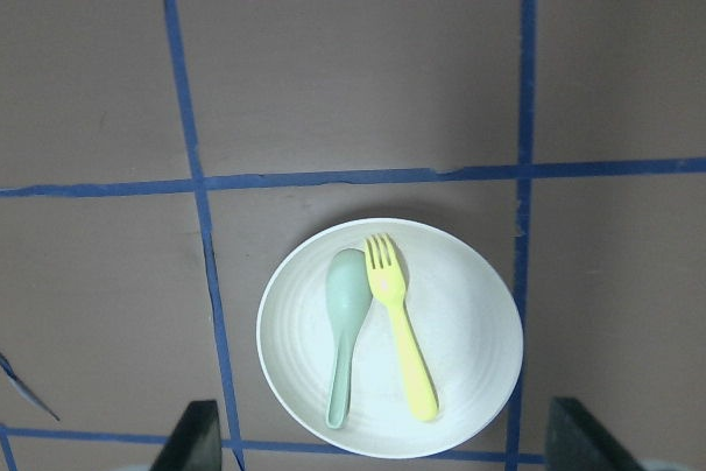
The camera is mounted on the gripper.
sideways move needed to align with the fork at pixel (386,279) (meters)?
Relative to the jaws, the side-to-side position of the fork at pixel (386,279) is 0.015 meters to the right.
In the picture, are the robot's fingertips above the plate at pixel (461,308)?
No.
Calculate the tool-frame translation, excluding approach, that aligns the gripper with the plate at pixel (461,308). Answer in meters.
To center the plate at pixel (461,308) on the tool axis, the gripper moves 0.074 meters to the right and 0.038 meters down.
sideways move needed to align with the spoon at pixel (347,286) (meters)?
Relative to the jaws, the side-to-side position of the spoon at pixel (347,286) is 0.013 meters to the left.
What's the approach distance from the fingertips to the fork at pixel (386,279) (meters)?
Measured along the approach axis, the fingertips are short of the fork at pixel (386,279) by 0.246 meters.
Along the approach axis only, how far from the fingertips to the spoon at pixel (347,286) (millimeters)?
The remaining forward travel before the fingers are even with the spoon at pixel (347,286) is 249 millimeters.
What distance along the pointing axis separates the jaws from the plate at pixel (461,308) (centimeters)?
In the pointing direction, the distance still to close between the jaws and the plate at pixel (461,308) is 26.0 centimeters.
